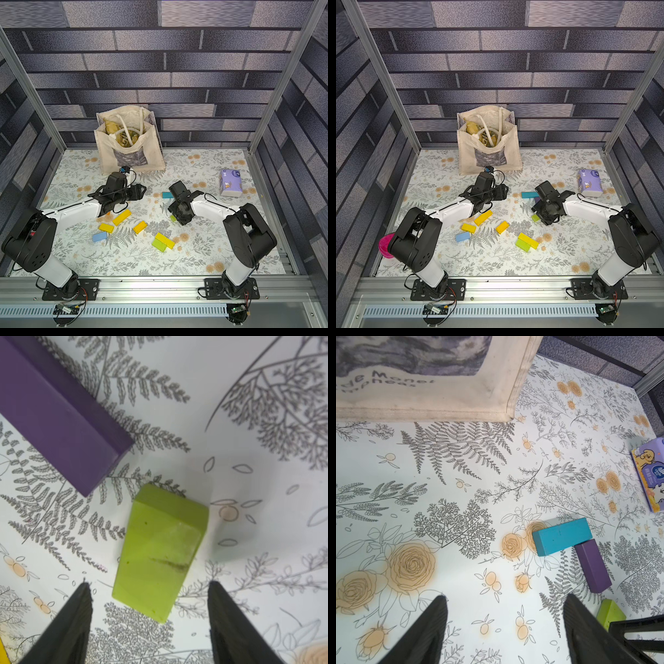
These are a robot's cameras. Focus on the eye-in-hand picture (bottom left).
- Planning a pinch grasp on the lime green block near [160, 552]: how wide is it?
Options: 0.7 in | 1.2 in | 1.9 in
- 1.2 in
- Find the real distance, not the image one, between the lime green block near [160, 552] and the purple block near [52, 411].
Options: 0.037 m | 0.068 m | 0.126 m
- 0.068 m
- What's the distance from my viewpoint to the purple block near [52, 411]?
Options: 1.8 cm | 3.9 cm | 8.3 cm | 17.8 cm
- 8.3 cm
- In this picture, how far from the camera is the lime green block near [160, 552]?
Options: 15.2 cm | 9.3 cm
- 9.3 cm
